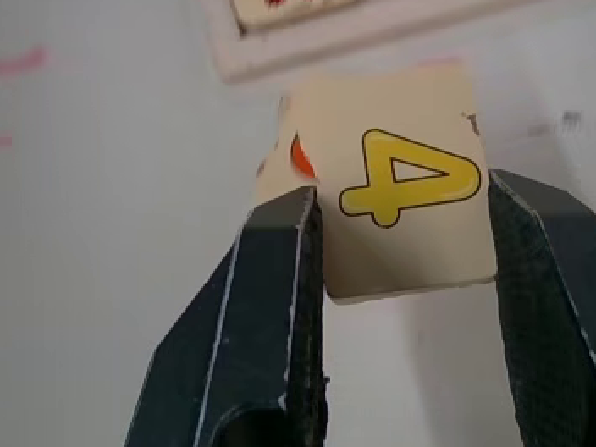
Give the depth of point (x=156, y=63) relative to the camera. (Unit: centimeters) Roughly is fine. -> About 15 cm.
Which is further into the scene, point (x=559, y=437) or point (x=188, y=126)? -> Point (x=188, y=126).
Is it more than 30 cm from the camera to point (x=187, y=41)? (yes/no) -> No.
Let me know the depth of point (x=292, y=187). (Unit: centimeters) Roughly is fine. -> About 13 cm.
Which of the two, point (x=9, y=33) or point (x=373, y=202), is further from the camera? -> Point (x=9, y=33).
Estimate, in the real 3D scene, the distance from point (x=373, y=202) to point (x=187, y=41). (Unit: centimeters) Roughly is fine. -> About 8 cm.
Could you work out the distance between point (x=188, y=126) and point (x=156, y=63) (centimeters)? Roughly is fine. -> About 2 cm.
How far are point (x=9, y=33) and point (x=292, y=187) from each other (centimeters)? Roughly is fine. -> About 8 cm.
